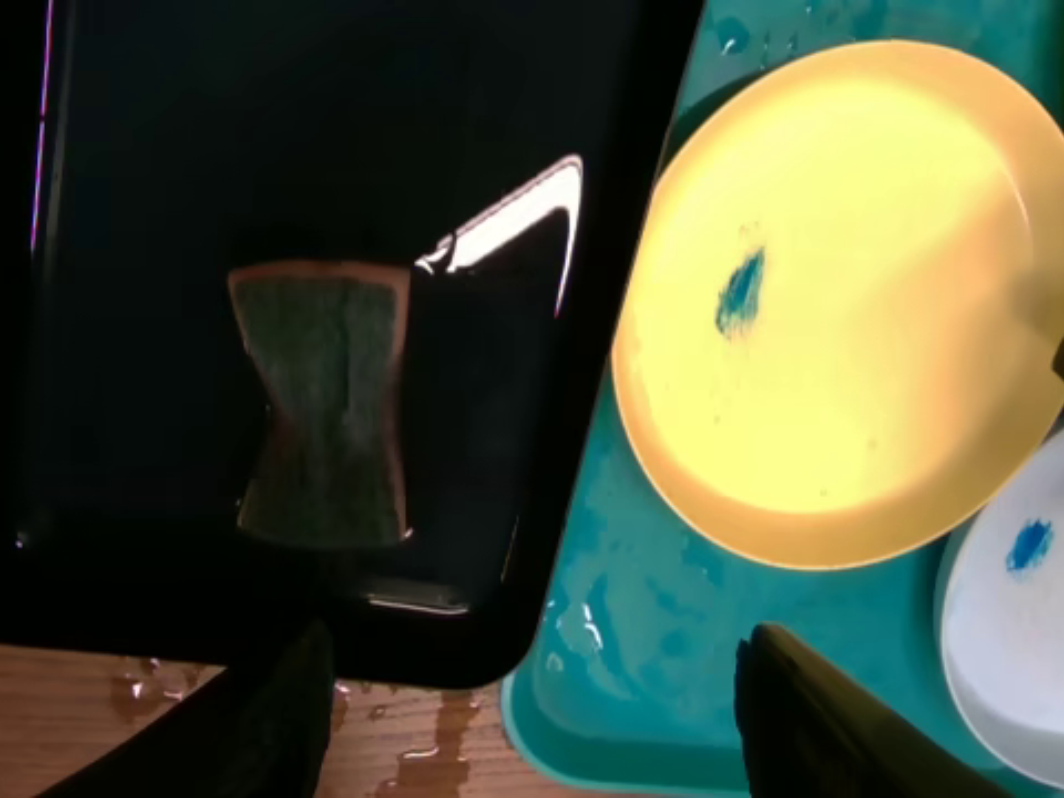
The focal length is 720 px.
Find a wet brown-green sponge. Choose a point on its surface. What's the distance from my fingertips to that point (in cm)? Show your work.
Where the fingertips would meet: pixel (532, 655), depth ~ 9.5 cm
Wet brown-green sponge: pixel (322, 311), depth ~ 21.5 cm
Ahead = object depth - fingertip depth = 21.5 - 9.5 = 12.0 cm
Right of the fingertips ~ -6.4 cm
Down from the fingertips ~ -6.0 cm
Distance = sqrt(ahead**2 + right**2 + down**2) = sqrt(12.0**2 + (-6.4)**2 + (-6.0)**2) = 14.9 cm
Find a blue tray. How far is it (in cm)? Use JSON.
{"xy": [617, 694], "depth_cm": 30.3}
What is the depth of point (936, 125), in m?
0.251
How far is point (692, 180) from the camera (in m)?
0.242
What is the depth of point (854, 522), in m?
0.289
